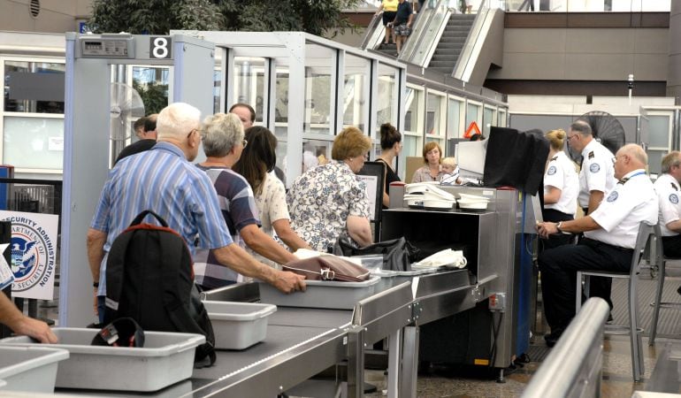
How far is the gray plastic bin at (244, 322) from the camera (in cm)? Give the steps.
Endpoints: (204, 305), (277, 309)
Real size ≈ 21.9 cm
Apparent size = √((277 - 204)² + (309 - 305)²) = 73 px
Focal length ≈ 1070 px
Distance = focal length × real size / apparent size = 1070 × 21.9 / 73 = 321.0 cm
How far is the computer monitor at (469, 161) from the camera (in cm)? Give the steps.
Endpoints: (471, 141), (471, 178)
Real size ≈ 26.5 cm
Apparent size = 178 - 141 = 37 px
Distance = focal length × real size / apparent size = 1070 × 26.5 / 37 = 766.4 cm
